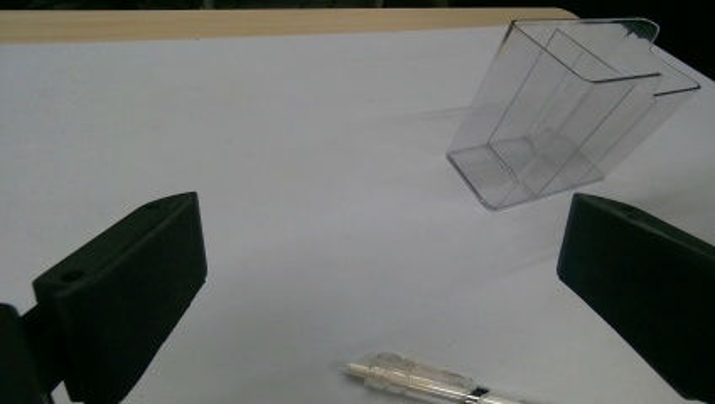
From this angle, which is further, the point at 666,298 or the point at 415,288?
the point at 415,288

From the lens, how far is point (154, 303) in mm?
71

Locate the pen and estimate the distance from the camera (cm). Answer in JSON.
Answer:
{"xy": [422, 379], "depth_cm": 16.6}

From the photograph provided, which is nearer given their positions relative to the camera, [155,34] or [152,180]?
[152,180]

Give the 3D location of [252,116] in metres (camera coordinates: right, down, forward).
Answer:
(-0.077, -0.062, 0.267)

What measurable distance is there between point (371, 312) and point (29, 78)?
0.28 meters

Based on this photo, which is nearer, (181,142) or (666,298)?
(666,298)

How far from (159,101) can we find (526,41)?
0.24 meters

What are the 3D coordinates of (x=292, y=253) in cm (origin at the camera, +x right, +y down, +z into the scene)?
(-3.6, 2.8, 20.3)

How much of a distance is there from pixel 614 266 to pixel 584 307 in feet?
0.54

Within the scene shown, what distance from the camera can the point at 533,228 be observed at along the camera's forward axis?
0.25 m

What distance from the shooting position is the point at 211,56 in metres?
0.31

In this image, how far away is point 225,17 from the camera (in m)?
0.39

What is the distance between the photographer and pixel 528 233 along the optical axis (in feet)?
0.80

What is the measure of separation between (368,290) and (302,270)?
37mm

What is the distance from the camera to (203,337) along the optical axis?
0.17 metres

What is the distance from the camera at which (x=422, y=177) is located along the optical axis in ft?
0.85

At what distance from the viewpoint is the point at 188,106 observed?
10.30 inches
